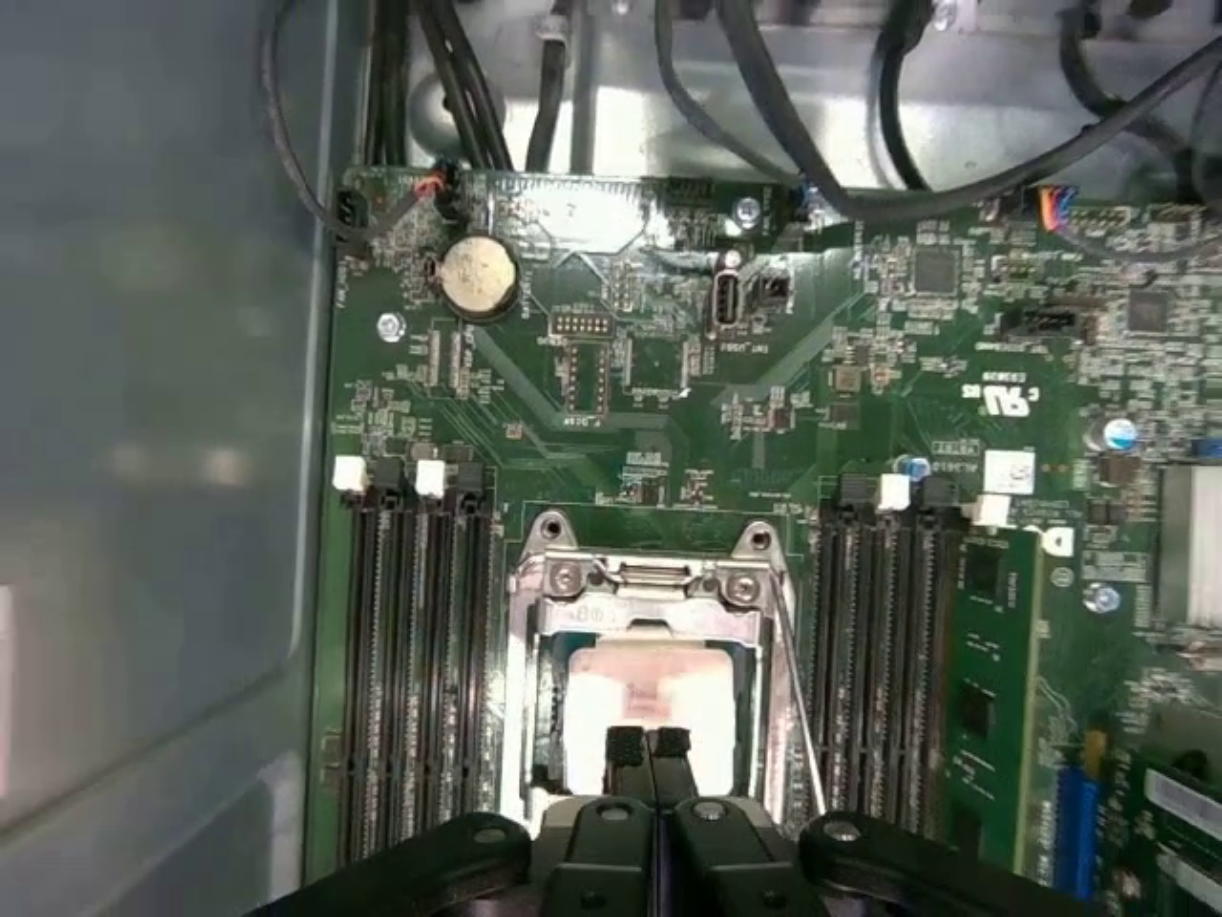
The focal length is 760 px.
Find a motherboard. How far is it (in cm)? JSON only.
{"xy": [757, 472], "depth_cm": 20.3}
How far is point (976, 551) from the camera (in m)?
0.186
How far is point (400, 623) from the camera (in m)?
0.202
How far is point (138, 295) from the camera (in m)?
0.124
